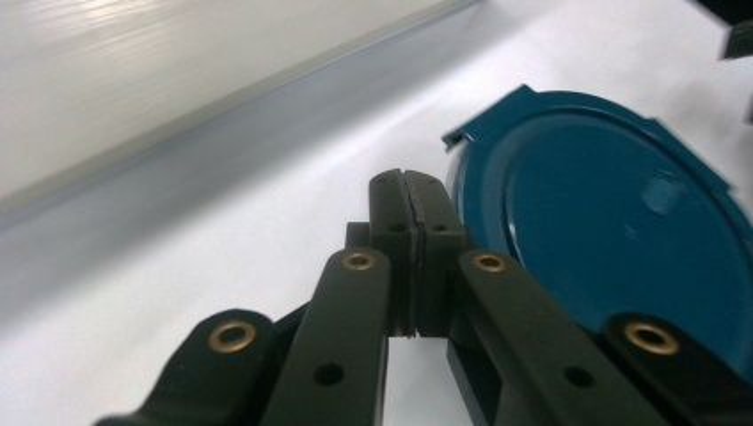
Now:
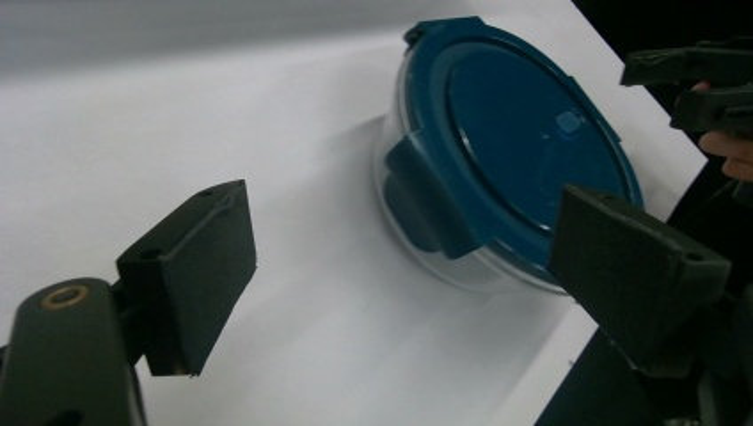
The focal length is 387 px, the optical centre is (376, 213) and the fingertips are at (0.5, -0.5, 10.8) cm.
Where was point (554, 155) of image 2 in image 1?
[646, 252]
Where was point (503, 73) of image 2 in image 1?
[567, 157]
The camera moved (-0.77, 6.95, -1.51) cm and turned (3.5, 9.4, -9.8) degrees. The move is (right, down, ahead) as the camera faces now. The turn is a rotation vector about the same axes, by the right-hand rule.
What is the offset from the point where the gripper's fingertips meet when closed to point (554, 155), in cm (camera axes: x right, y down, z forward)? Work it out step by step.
Same point in image 1: (646, 252)
Lens distortion: small
Without the rotation = (646, 252) rotated by (-3.5, -9.4, 9.8) degrees = (552, 308)
Shift in y = 308 − 155 = 153 px
Pixels from centre = 308 − 213 = 95 px
Depth = (focal length × move down − pixels from centre × move ahead) / shift = (387 × 6.95 − 95 × (-1.51)) / 153 = (2689.65 − (-143.45)) / 153 = 2833.1 / 153 = 18.5 cm
Right of the camera = (x − centre x) × depth / focal length = (554 − 376) × 18.5 / 387 = 8.5 cm
Down from the camera = (y − centre y) × depth / focal length = (155 − 213) × 18.5 / 387 = -2.8 cm
Offset = (right, down, depth) − fingertips = (8.5, -2.8, 18.5) − (0.5, -0.5, 10.8) = (8.0, -2.3, 7.7) cm
If I closed now, would that point be between the fingertips? no
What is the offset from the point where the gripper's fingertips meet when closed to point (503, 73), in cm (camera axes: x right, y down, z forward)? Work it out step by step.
Same point in image 1: (567, 157)
Lens distortion: small
Without the rotation = (567, 157) rotated by (-3.5, -9.4, 9.8) degrees = (497, 209)
Shift in y = 209 − 73 = 136 px
Pixels from centre = 209 − 213 = -4 px
Depth = (focal length × move down − pixels from centre × move ahead) / shift = (387 × 6.95 − (-4) × (-1.51)) / 136 = (2689.65 − 6.04) / 136 = 2683.61 / 136 = 19.7 cm
Right of the camera = (x − centre x) × depth / focal length = (503 − 376) × 19.7 / 387 = 6.5 cm
Down from the camera = (y − centre y) × depth / focal length = (73 − 213) × 19.7 / 387 = -7.1 cm
Offset = (right, down, depth) − fingertips = (6.5, -7.1, 19.7) − (0.5, -0.5, 10.8) = (6.0, -6.6, 8.9) cm
If I closed now, would that point be between the fingertips? no
